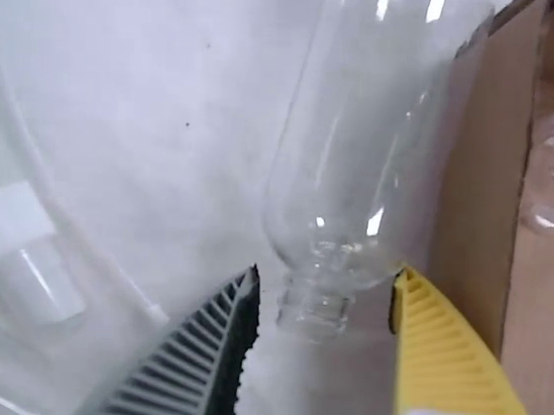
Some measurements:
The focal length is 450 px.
Question: camera to the surface at (73, 234) distance pls
(in centimetres) Number only.
Answer: 13.6

Question: Tell me the distance from the viewpoint to the surface at (476, 18). (in centimetres) Number only.
Answer: 14.3

Question: distance camera the surface at (268, 78)
(in centimetres) Number only.
Answer: 14.0

Question: At what distance from the camera does the surface at (290, 281) appear, in centimetres? Number only.
Answer: 13.7

Question: In this picture, how far from the camera is the surface at (393, 94), in centimetres? Number only.
Answer: 14.2

Question: How far is the surface at (312, 267) from where the picture was taken, in centimetres? Number only.
Answer: 13.6

Question: Tell me the distance from the camera to the surface at (133, 342). (in centimetres) Number only.
Answer: 13.5

Question: distance between the surface at (290, 281) and the surface at (73, 234), in centimetres? Number only.
Answer: 6.6

